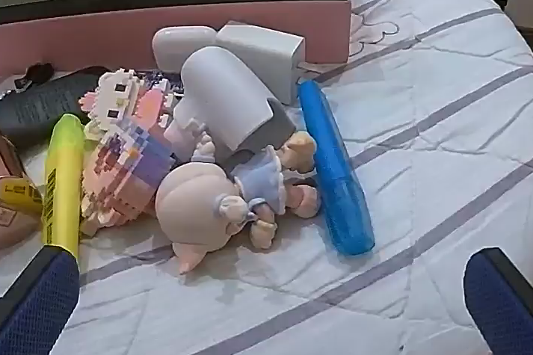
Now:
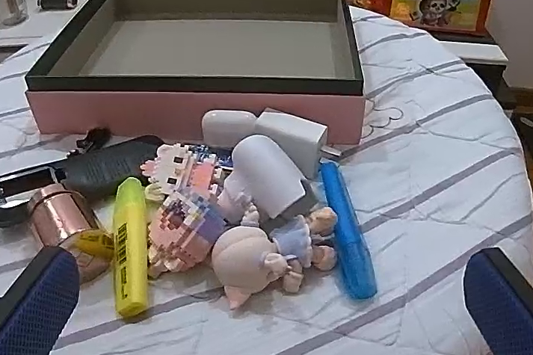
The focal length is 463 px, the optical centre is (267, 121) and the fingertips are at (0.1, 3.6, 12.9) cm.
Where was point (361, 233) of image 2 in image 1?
[352, 168]
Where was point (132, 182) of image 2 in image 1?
[69, 120]
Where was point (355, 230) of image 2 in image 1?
[344, 164]
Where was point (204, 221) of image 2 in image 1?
[142, 158]
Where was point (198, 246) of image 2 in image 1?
[137, 191]
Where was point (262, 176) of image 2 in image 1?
[218, 96]
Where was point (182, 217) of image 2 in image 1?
[117, 156]
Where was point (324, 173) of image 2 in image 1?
[303, 96]
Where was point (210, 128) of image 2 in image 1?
[162, 49]
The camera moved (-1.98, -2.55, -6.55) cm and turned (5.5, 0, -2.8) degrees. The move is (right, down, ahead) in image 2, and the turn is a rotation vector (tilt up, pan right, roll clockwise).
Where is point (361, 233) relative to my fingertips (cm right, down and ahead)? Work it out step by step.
In image 1: (352, 168)
Lens distortion: too large to triangulate
Depth by eye: about 29.7 cm
Right of the camera: about 6.2 cm
Down from the camera: about 7.4 cm
From the fingertips = (right, down, depth) - fingertips = (6.2, 7.4, 29.7) - (0.1, 3.6, 12.9) = (6.1, 3.8, 16.8) cm
Would the fingertips close on that exact spot? no
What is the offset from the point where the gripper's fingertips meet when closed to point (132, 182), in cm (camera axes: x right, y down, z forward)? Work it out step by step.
In image 1: (69, 120)
Lens distortion: too large to triangulate
Depth by eye: about 31.4 cm
Right of the camera: about -9.5 cm
Down from the camera: about 4.3 cm
From the fingertips = (right, down, depth) - fingertips = (-9.5, 4.3, 31.4) - (0.1, 3.6, 12.9) = (-9.6, 0.7, 18.5) cm
Would the fingertips close on that exact spot? no
